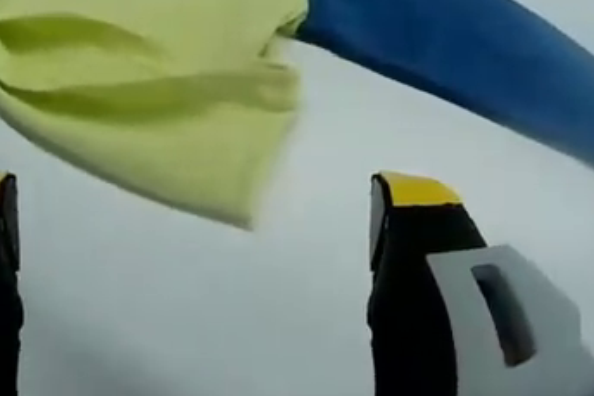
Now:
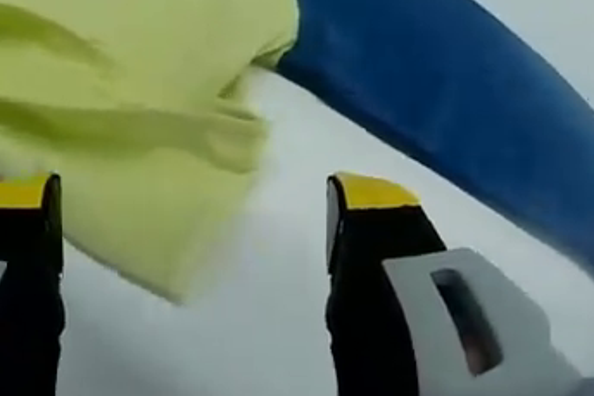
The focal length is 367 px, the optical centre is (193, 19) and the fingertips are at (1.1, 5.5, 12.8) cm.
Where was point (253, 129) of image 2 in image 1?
[288, 76]
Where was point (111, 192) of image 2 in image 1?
[175, 147]
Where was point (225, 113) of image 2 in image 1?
[267, 67]
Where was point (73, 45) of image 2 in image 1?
[123, 39]
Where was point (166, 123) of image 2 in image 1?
[219, 83]
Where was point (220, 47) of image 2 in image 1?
[247, 24]
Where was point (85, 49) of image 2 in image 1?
[135, 40]
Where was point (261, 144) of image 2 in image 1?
[296, 87]
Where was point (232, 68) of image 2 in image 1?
[261, 38]
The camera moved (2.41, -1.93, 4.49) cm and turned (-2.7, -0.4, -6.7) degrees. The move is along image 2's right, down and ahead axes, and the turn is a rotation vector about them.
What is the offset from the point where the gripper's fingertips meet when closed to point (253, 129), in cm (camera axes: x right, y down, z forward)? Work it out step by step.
Same point in image 1: (288, 76)
Lens distortion: small
Corrected for the turn = (288, 76) rotated by (2.7, 0.4, 6.7) degrees = (284, 69)
Disparity in y = 69 - 129 = -60 px
Pixels from centre = 69 - 19 = 50 px
Depth = (focal length * move down - pixels from centre * move ahead) / disparity = (367 * (-1.93) - 50 * 4.49) / (-60) = (-708.31 - 224.5) / (-60) = -932.81 / (-60) = 15.5 cm
Right of the camera ≈ 2.6 cm
Down from the camera ≈ 4.8 cm
Offset = (right, down, depth) - fingertips = (2.6, 4.8, 15.5) - (1.1, 5.5, 12.8) = (1.5, -0.7, 2.7) cm
Between the fingers? no
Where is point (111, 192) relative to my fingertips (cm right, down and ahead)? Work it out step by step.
Same point in image 1: (175, 147)
Lens distortion: too large to triangulate
Estimated depth ≈ 15.3 cm
Right of the camera ≈ -3.8 cm
Down from the camera ≈ 8.0 cm
Offset = (right, down, depth) - fingertips = (-3.8, 8.0, 15.3) - (1.1, 5.5, 12.8) = (-4.9, 2.5, 2.5) cm
Between the fingers? no
